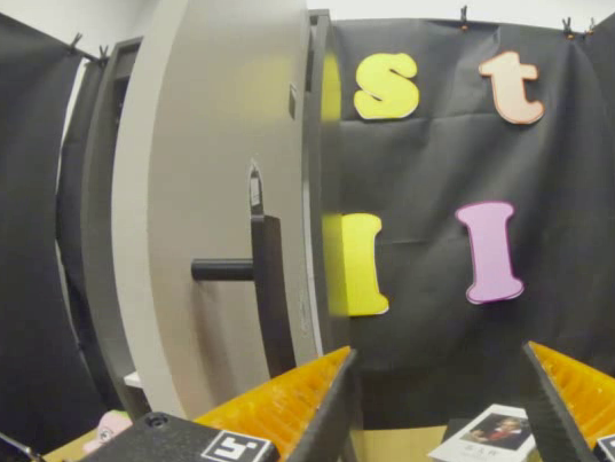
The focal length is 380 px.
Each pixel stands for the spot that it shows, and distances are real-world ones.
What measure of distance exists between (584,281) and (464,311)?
1.489 ft

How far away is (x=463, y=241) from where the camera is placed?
1.083 metres

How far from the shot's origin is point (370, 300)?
108.2 centimetres

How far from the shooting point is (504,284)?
1.031 meters

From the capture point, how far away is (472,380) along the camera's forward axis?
1019mm

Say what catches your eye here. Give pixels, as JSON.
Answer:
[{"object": "open door", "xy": [218, 166]}]

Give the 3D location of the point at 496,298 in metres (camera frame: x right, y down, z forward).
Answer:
(0.582, 0.255, 1.031)

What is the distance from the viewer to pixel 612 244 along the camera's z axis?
96.0 cm

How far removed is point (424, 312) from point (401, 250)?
232 millimetres

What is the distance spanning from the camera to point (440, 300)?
3.501 ft

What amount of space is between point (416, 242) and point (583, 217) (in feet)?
2.028

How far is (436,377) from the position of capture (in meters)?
1.039

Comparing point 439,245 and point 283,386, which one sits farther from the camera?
point 439,245

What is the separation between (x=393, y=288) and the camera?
109.3cm

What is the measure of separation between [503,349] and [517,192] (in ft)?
1.992

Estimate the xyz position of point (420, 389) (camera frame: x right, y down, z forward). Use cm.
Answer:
(32.3, 58.4, 104.2)
